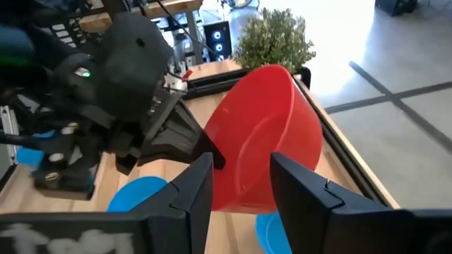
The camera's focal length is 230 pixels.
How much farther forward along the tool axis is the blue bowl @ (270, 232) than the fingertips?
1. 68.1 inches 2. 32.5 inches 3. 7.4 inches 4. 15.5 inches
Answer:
3
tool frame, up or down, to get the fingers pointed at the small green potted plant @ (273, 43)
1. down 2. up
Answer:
2
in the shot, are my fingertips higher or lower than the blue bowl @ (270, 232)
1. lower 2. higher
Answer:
2
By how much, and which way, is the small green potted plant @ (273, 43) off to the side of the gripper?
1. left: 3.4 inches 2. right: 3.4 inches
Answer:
2
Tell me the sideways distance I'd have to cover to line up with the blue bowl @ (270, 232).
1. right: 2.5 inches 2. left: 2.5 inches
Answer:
1
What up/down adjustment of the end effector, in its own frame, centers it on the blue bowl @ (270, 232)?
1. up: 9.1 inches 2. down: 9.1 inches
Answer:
2
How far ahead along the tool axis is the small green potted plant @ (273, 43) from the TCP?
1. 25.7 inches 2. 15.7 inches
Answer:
2
